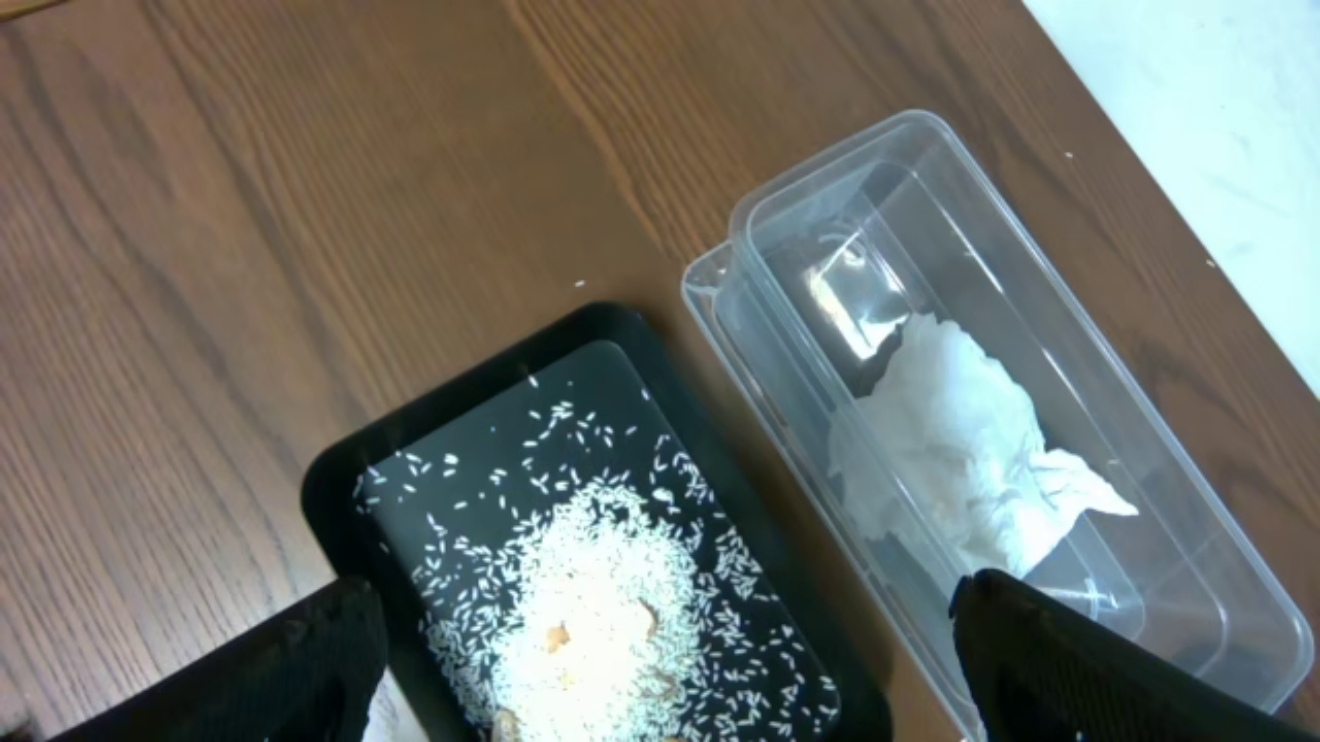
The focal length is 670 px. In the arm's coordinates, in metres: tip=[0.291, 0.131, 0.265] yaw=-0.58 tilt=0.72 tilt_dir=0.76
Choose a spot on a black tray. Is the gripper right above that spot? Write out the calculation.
Black tray: pixel (427, 429)
Spot straight below the gripper: (562, 553)
Offset right in the picture ≈ -0.075 m
Offset up in the picture ≈ 0.064 m
Picture right, in the arm's axes = (cos(yaw), sin(yaw)) = (cos(-0.58), sin(-0.58)) = (0.836, -0.548)
Picture up, in the arm's axes = (-sin(yaw), cos(yaw)) = (0.548, 0.836)
Move = offset right × picture right + offset up × picture up = -0.075 × (0.836, -0.548) + 0.064 × (0.548, 0.836) = (-0.028, 0.095) m
Goal = tip + move = (0.291, 0.131) + (-0.028, 0.095) = (0.263, 0.226) m
Distance to move = √((-0.028)² + 0.095²) = 0.099 m
Lined up (within 0.02 m)? 0.099 ≥ 0.02, so no
